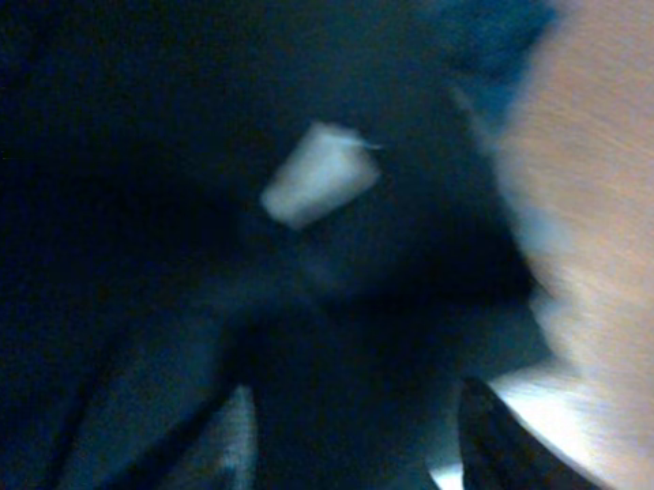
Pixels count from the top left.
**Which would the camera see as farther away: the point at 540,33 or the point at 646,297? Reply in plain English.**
The point at 646,297 is further away.

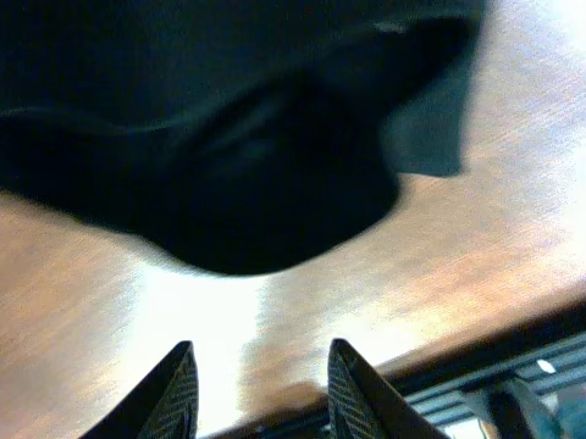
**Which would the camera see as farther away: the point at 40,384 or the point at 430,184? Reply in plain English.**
The point at 40,384 is further away.

